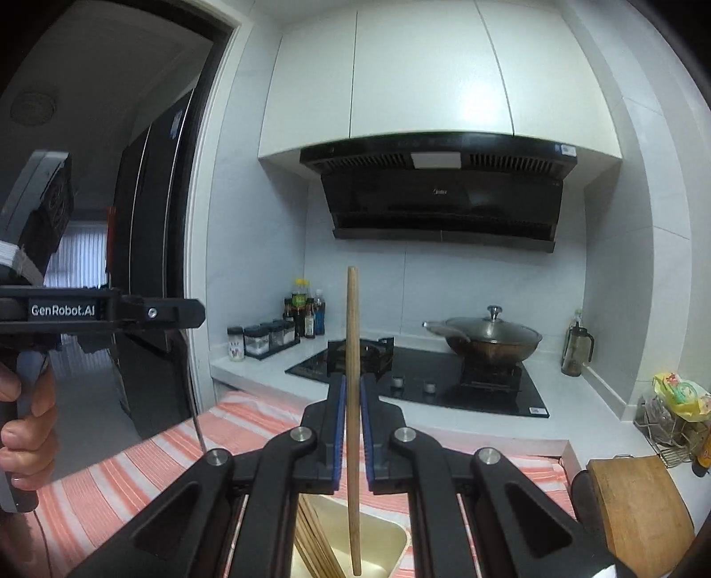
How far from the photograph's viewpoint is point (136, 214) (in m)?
0.905

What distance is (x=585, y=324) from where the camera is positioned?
0.772 metres

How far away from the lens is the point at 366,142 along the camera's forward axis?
731mm

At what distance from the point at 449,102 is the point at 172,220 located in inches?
36.73

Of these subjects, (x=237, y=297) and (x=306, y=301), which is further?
(x=306, y=301)

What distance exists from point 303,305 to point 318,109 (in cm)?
79.5

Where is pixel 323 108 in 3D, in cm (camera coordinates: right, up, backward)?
(-9.4, 68.5, -75.8)

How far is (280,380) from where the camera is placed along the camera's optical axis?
0.735 meters

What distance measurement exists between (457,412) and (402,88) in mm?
947

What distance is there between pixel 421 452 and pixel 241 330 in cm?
85.7

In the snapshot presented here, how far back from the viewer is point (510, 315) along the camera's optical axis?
3.149 ft

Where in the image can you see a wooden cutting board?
(640,507)

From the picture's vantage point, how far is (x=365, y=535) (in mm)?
242

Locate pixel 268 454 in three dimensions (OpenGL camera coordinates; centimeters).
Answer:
(-2.3, -4.2, -6.7)

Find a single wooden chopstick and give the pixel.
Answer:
[352,400]

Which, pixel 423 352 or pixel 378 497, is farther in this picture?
pixel 423 352

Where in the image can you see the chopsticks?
(313, 547)

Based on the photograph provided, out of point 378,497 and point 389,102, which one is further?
point 389,102

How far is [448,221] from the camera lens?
3.015ft

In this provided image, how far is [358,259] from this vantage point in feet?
3.902
